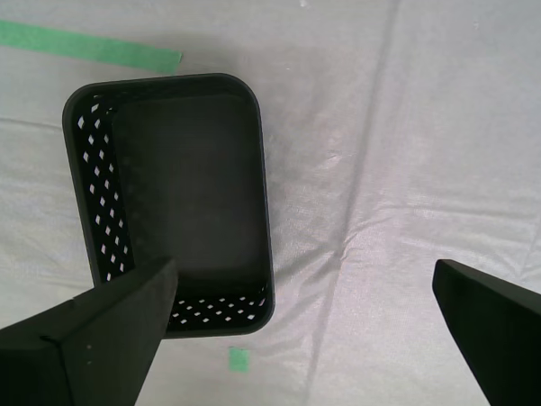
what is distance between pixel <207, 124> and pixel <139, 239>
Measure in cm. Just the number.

12.0

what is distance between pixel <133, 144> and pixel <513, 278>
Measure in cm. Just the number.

36.2

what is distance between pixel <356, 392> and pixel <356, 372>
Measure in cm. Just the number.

2.3

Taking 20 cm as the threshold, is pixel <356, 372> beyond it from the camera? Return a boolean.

true

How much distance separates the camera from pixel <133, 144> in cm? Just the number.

29.8

